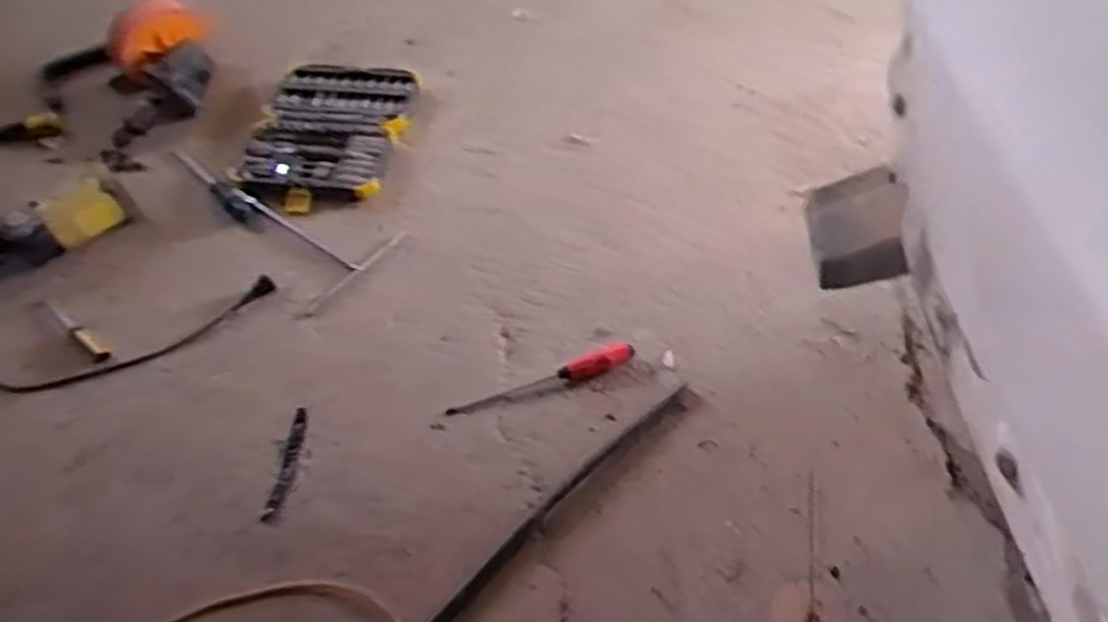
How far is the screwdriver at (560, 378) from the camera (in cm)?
116.6
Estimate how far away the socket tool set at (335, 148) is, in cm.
148.6
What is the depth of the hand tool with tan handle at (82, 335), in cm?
123.0
